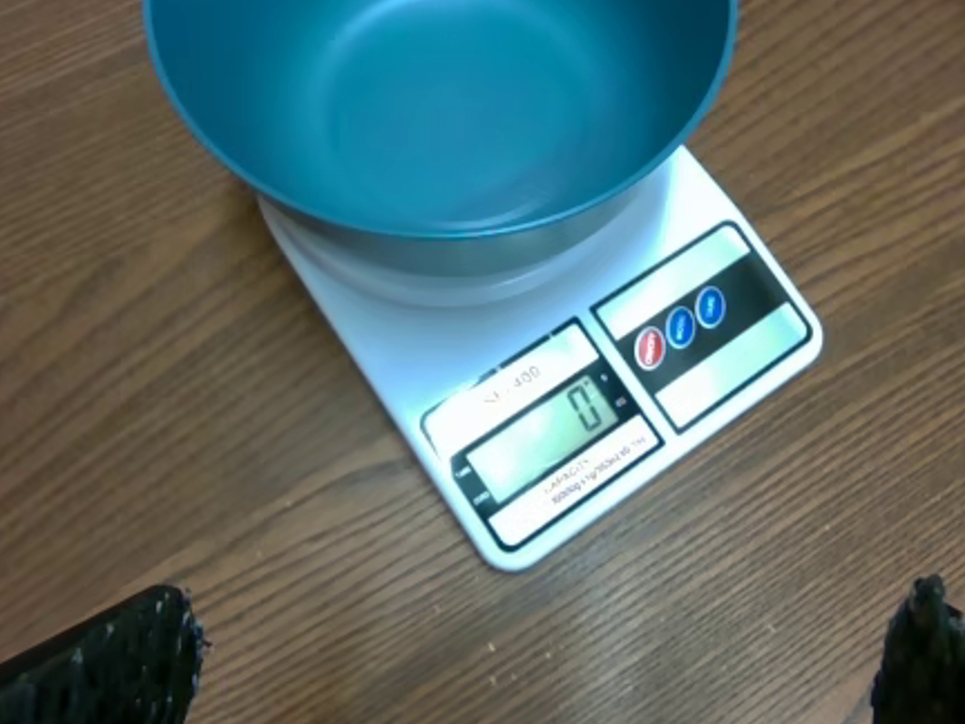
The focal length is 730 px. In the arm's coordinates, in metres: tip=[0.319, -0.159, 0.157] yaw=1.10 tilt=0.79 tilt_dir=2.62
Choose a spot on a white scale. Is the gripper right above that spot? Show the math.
White scale: pixel (557, 372)
Going straight down, the gripper lands at: (523, 625)
Error right in the image ≈ 0.010 m
Error up in the image ≈ 0.085 m
Image right, in the arm's axes = (cos(yaw), sin(yaw)) = (cos(1.10), sin(1.10)) = (0.454, 0.891)
Image up, in the arm's axes = (-sin(yaw), cos(yaw)) = (-0.891, 0.454)
Move = error right * image right + error up * image up = 0.010 * (0.454, 0.891) + 0.085 * (-0.891, 0.454) = (-0.071, 0.048) m
Target = tip + move = (0.319, -0.159) + (-0.071, 0.048) = (0.248, -0.111) m
Distance to move = sqrt((-0.071)^2 + 0.048^2) = 0.086 m
Lined up (within 0.02 m)? 0.086 >= 0.02, so no
